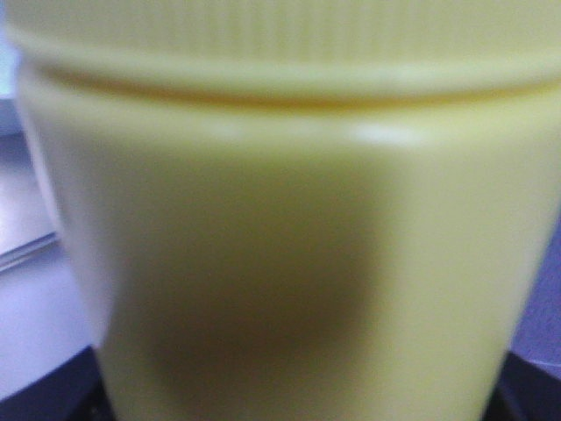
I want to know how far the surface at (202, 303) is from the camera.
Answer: Around 7.0 centimeters
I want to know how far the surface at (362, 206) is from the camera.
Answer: Around 8.9 centimeters
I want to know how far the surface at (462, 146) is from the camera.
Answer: Around 13.4 centimeters
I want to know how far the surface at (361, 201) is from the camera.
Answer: Around 8.9 centimeters
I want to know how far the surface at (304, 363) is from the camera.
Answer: Around 9.2 centimeters
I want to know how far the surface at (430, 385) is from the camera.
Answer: Around 6.8 centimeters
